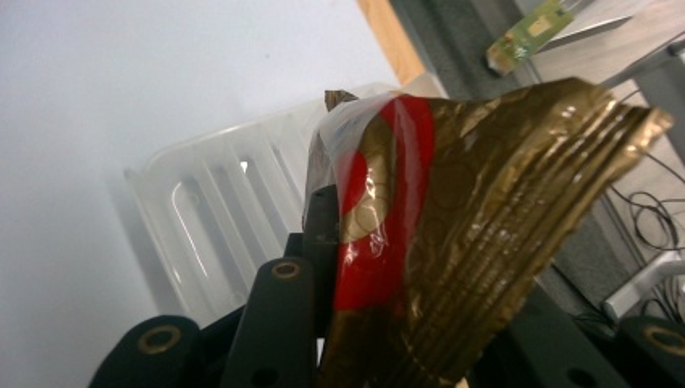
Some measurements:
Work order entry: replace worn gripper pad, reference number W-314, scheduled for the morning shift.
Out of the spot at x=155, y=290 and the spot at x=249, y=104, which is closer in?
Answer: The spot at x=155, y=290 is closer.
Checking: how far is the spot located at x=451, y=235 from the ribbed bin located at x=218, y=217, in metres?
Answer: I get 0.259 meters.
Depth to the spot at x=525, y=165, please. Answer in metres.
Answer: 0.055 meters.
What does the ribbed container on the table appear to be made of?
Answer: Translucent plastic.
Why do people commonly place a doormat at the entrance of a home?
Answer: People place a doormat there so that dirt and moisture can be wiped from shoes before entering.
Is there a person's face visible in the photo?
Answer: No, there is not.
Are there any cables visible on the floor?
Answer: Yes, dark cables are visible on the floor.
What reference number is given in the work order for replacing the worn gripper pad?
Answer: The reference number given is W-314.
